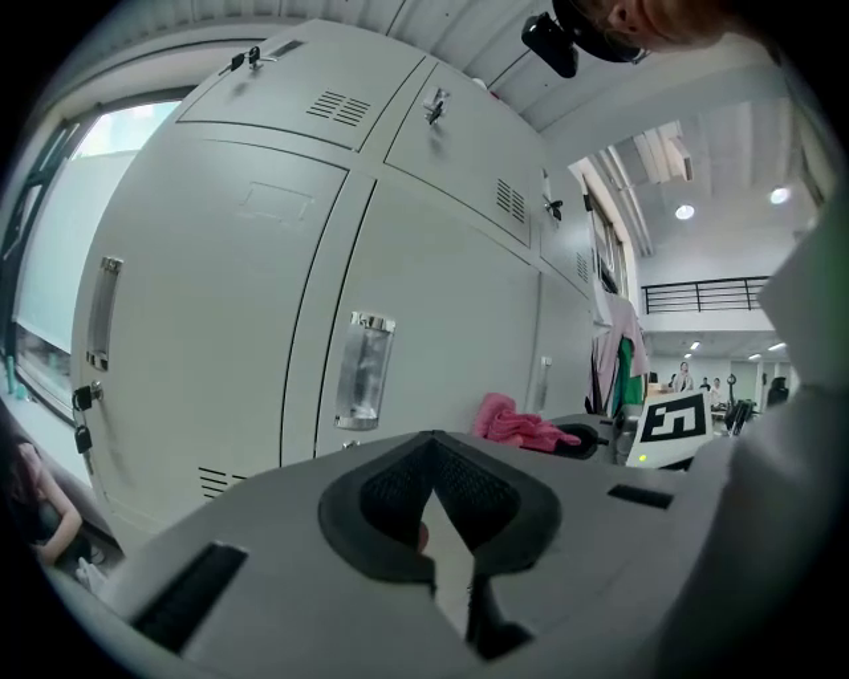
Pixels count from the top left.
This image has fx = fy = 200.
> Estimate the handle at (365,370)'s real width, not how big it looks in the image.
Something like 4.3 centimetres.
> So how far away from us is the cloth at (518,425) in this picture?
Maybe 17.8 centimetres.
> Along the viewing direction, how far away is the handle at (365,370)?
The camera is 18.0 centimetres from the handle at (365,370).
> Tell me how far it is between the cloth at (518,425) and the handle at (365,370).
I'd say 15.7 centimetres.
